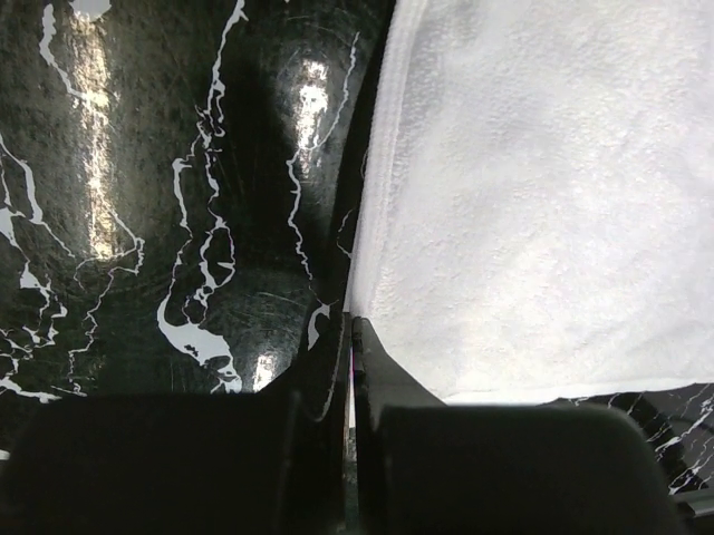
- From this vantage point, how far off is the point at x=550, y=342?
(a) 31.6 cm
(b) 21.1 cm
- b
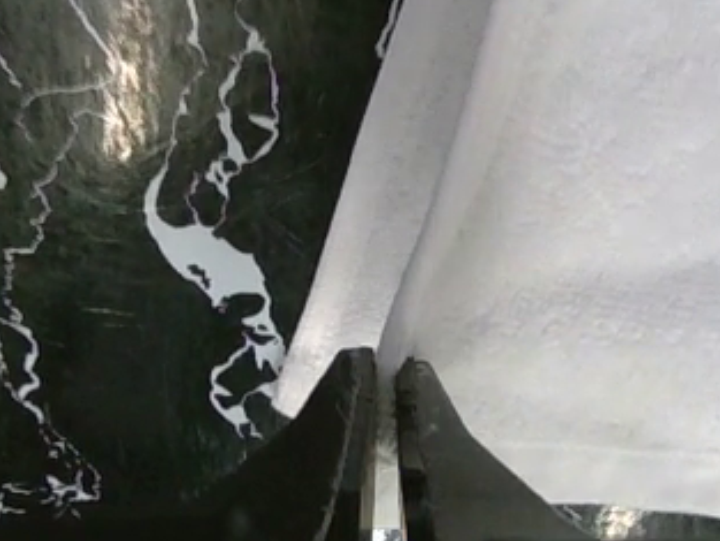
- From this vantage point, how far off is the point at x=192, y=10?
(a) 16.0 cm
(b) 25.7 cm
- a
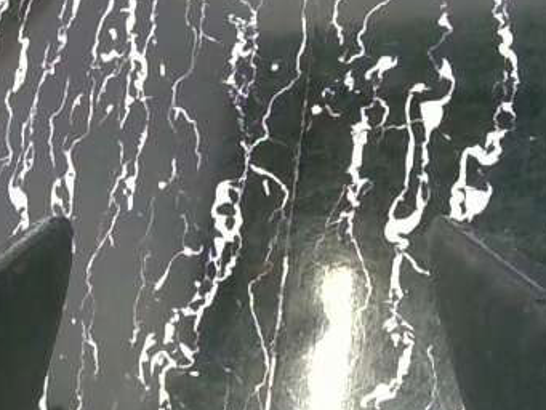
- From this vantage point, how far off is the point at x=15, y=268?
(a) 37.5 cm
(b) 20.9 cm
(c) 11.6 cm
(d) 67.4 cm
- c
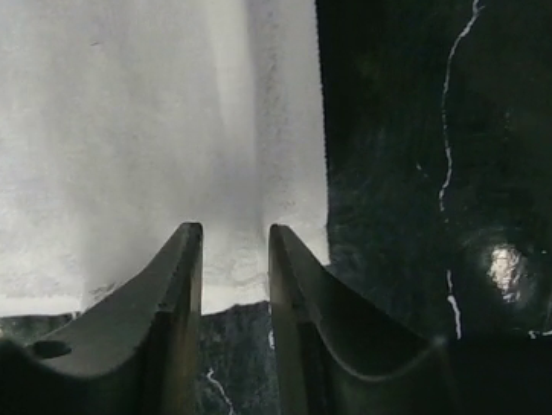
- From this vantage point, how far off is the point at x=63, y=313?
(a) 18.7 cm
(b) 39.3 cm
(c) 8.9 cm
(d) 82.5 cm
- a
